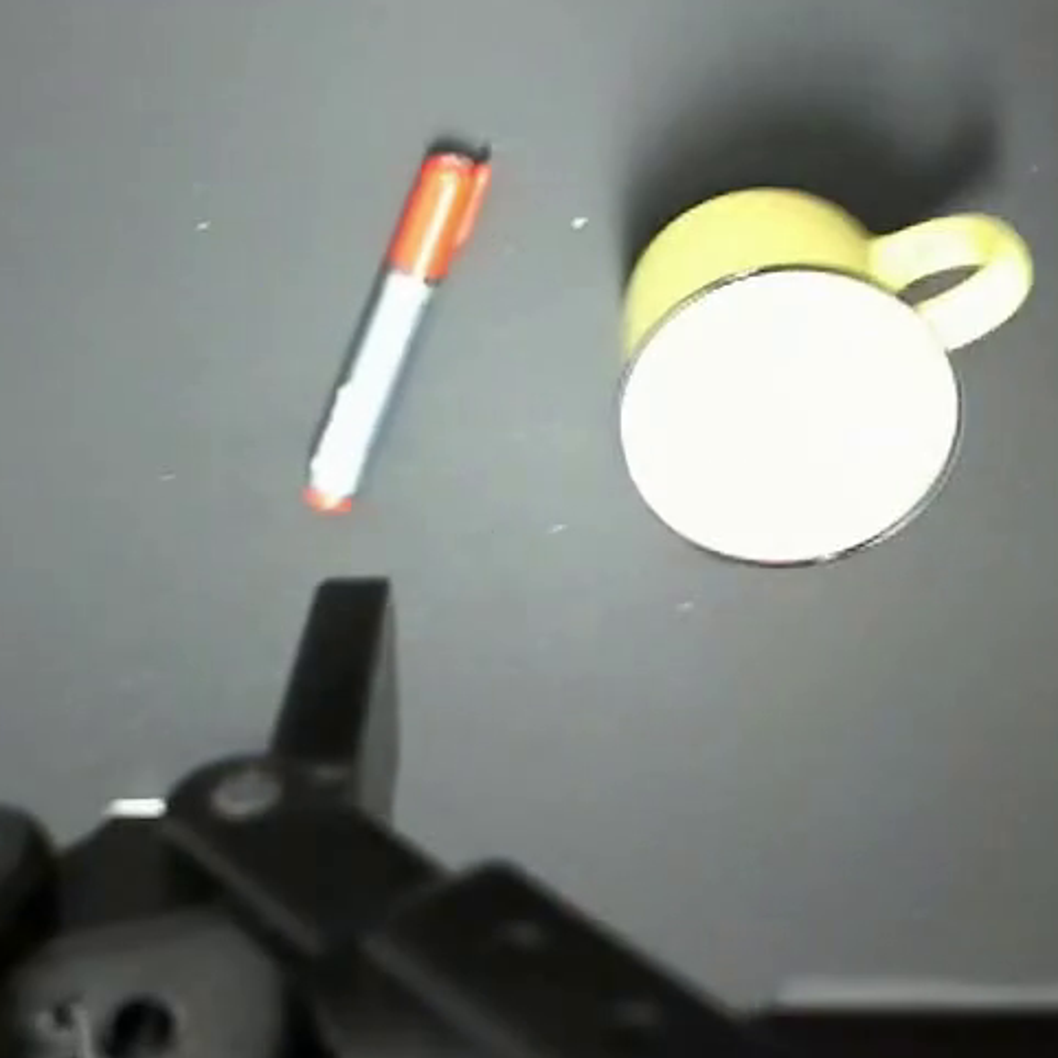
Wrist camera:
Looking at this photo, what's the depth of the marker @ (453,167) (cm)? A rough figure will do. approx. 50 centimetres
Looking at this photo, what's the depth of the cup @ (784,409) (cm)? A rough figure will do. approx. 45 centimetres
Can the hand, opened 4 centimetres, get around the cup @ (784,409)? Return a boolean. false
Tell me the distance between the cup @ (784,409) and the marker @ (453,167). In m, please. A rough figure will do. approx. 0.13 metres
